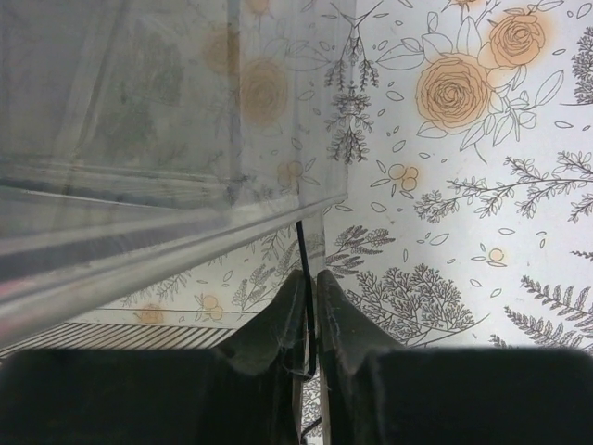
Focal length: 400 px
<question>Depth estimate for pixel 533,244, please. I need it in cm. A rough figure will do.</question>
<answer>Approximately 21 centimeters.</answer>
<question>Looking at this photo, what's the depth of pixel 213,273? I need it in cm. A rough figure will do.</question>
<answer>Looks like 26 centimeters.</answer>
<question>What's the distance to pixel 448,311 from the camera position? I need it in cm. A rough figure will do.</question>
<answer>Pixel 448,311 sits about 23 centimeters away.</answer>
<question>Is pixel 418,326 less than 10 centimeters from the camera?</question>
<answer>No.</answer>
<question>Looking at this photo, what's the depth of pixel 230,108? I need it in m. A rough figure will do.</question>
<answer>The depth is 0.24 meters.</answer>
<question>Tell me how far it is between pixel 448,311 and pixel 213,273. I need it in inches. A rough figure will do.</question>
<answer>Roughly 6 inches.</answer>
